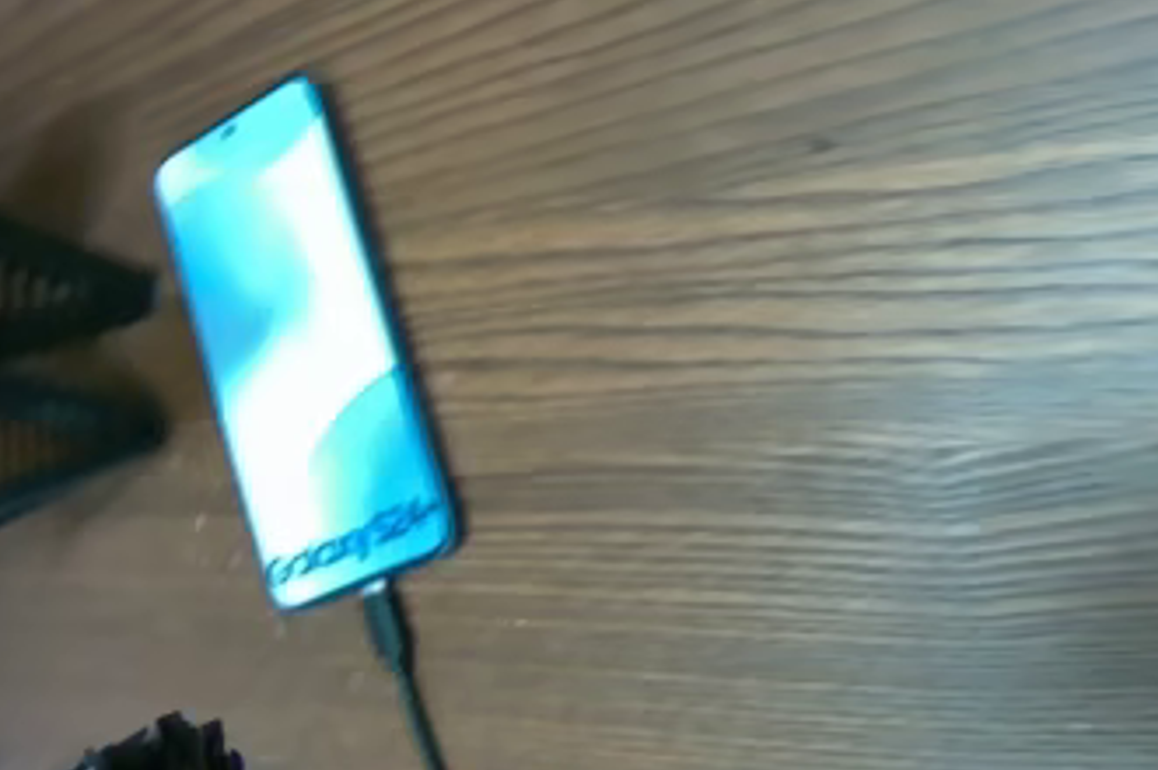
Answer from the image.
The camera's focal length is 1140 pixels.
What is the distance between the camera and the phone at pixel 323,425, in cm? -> around 35.1 centimetres
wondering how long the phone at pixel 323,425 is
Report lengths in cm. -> around 15.6 centimetres
